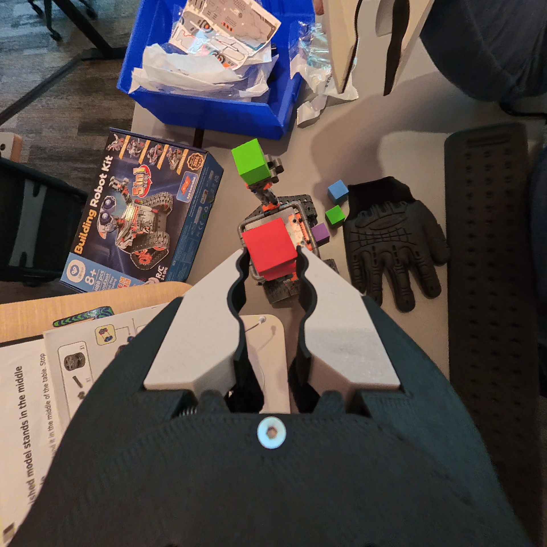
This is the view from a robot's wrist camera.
Operator: How far does the camera sit from the spot at pixel [359, 496]?
Robot: 41 millimetres
Operator: In this picture, how far from the camera is the spot at pixel [364, 329]?
Robot: 79 millimetres
Operator: Could you estimate how far the spot at pixel [303, 541] is from the camera?
Robot: 36 millimetres
Operator: How far off is the spot at pixel [31, 312] from whoever took this picture?
Robot: 196 millimetres
